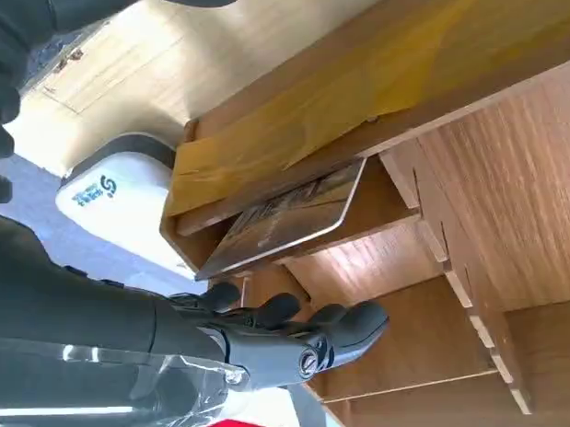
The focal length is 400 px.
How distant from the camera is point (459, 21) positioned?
0.132 m

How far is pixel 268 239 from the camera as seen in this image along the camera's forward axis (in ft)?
0.415

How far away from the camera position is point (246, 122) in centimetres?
18.7

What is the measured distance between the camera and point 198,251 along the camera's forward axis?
192 millimetres

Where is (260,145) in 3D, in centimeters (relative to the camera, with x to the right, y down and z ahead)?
(-1.1, -2.9, 17.1)

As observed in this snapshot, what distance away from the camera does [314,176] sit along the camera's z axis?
14.2cm

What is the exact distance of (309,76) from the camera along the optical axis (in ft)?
0.568

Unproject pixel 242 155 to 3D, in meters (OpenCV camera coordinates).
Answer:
(-0.019, -0.025, 0.176)

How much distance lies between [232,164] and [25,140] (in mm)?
153

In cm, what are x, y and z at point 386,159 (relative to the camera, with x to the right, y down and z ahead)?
(3.4, -1.8, 13.4)

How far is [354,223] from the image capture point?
0.152 m

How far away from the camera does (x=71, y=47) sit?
7.55 inches

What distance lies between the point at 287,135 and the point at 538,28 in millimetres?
89

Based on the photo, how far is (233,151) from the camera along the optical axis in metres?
0.181
